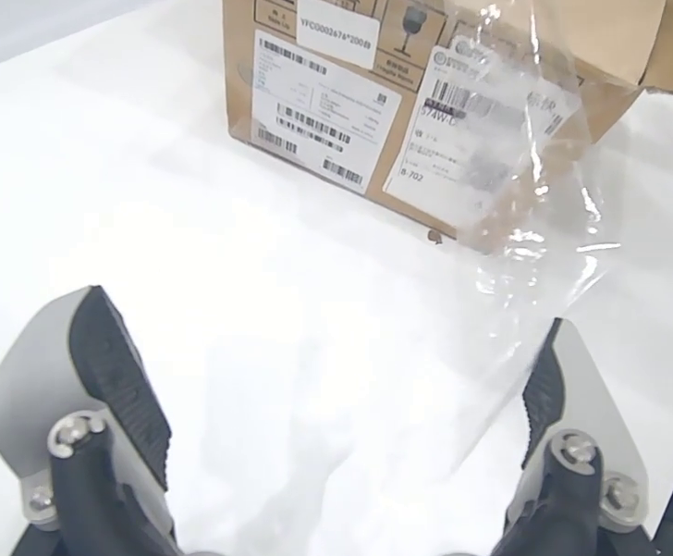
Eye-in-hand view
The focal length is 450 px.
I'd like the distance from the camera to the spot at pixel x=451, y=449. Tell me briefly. I'd estimate 11 in.
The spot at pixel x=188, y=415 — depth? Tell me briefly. Roughly 10 in.
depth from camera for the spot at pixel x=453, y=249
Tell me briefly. 14 in.
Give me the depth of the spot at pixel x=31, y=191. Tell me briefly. It's about 12 in away.
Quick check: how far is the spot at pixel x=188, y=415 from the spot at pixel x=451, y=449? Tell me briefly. Around 6 in, point to point.
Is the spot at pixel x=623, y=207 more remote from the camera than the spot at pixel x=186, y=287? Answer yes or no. yes
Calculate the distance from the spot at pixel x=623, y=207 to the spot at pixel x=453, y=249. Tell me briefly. I get 8 in.
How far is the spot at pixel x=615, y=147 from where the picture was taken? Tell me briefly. About 18 in from the camera.
